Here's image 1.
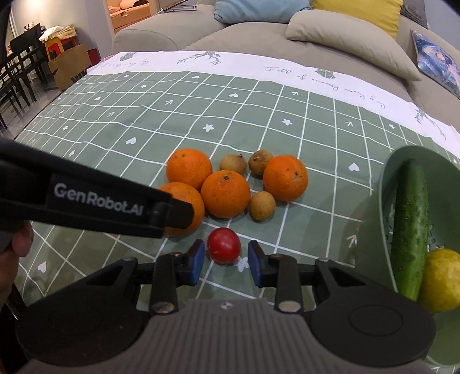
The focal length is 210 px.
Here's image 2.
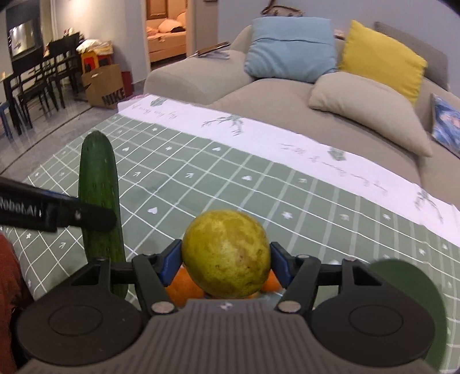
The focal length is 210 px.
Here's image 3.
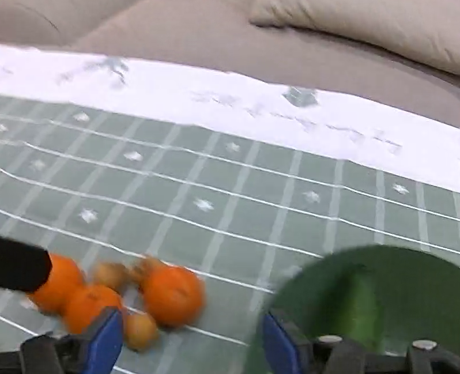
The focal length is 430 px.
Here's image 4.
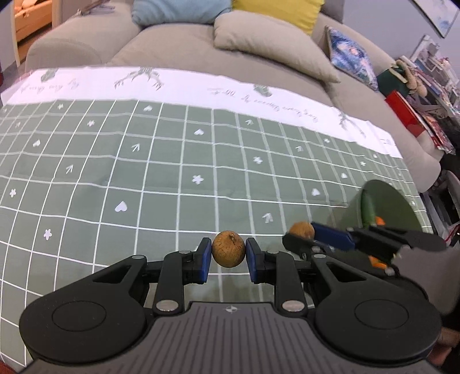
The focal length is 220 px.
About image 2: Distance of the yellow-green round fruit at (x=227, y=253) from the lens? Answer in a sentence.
That's 10.8 cm.

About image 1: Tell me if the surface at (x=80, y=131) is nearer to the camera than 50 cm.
yes

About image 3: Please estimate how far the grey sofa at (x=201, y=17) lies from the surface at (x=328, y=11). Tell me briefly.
23.6 cm

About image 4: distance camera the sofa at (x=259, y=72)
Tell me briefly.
Somewhere near 53.5 cm.

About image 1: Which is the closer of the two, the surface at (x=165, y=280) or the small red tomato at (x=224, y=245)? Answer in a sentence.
The surface at (x=165, y=280) is closer to the camera.

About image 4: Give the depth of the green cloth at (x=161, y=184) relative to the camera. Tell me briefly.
About 26.7 cm.

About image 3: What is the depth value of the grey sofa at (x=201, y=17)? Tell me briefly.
About 76.3 cm.

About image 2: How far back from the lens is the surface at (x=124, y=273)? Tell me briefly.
Somewhere near 8.2 cm.

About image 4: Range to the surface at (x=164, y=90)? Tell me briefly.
Roughly 38.4 cm.

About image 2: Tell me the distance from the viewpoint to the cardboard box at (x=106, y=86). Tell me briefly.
About 147.1 cm.

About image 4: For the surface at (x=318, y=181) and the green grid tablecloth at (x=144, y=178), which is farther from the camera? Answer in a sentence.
The surface at (x=318, y=181) is the farther one.

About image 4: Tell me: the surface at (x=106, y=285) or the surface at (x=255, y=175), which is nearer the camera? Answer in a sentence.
The surface at (x=106, y=285) is nearer the lens.

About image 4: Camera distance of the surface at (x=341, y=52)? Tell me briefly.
Around 79.1 cm.

